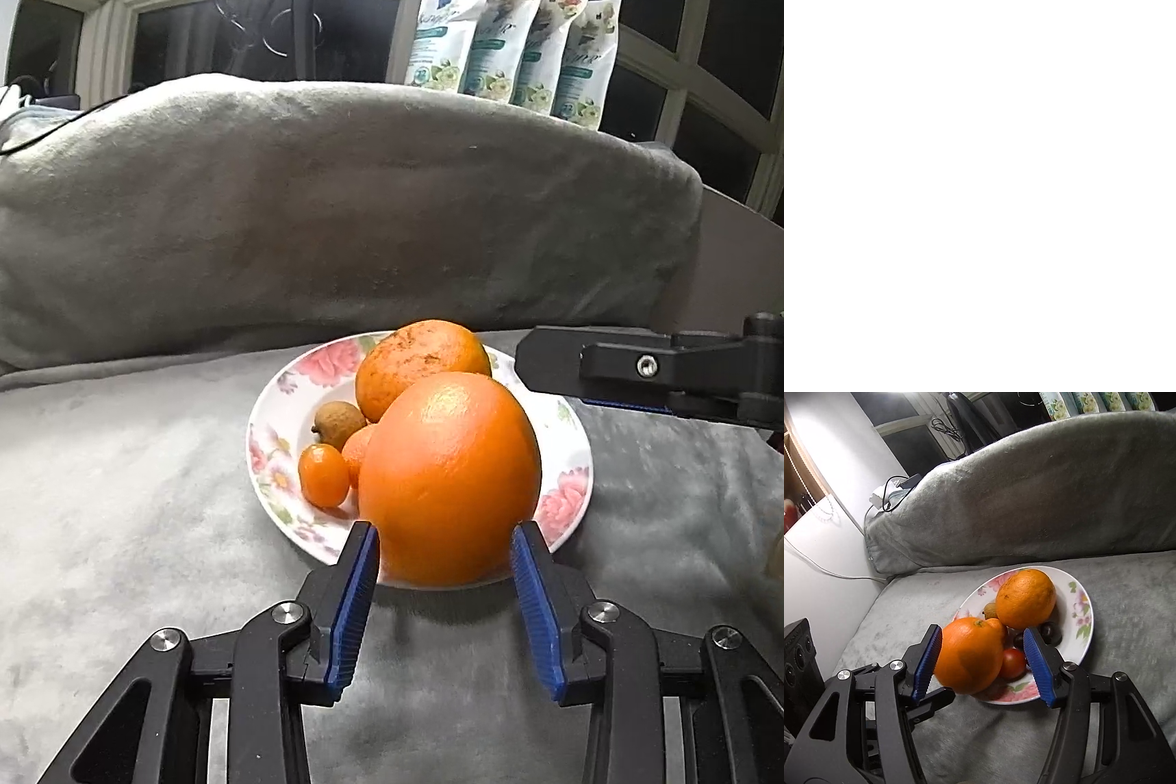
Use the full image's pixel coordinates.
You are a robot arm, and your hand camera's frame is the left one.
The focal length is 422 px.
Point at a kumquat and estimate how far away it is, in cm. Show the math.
Location: (322, 474)
Opposite edges: (324, 444), (324, 507)
Apparent size = 507 - 444 = 63 px
Physical size ≈ 2.7 cm
Distance = focal length * physical size / apparent size = 422 * 2.7 / 63 = 18.1 cm
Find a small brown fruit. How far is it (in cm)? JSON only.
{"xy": [338, 425], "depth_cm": 21.1}
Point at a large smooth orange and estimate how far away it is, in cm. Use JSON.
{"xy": [451, 476], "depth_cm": 12.1}
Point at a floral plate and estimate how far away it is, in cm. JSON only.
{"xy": [567, 497], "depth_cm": 19.7}
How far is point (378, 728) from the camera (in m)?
0.126
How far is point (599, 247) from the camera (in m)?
0.345
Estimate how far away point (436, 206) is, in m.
0.274
